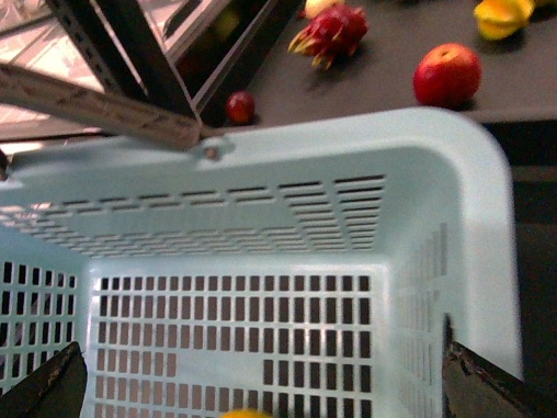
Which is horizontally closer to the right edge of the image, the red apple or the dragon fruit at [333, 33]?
the red apple
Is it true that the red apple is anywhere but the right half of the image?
no
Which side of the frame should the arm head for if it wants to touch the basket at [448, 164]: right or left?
right
